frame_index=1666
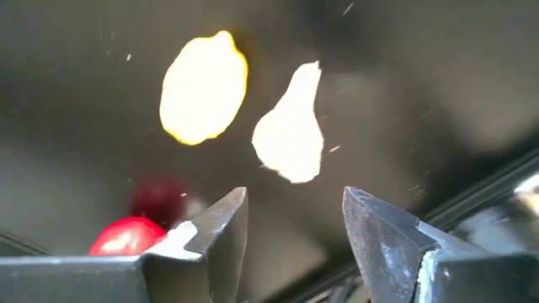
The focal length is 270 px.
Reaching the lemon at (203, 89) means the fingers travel 0.050m to the left, 0.035m up and 0.059m forward.
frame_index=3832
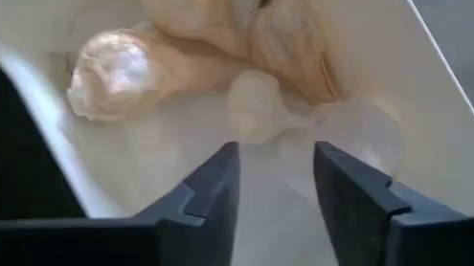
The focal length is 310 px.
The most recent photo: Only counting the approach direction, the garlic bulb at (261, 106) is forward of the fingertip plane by 0.043m.
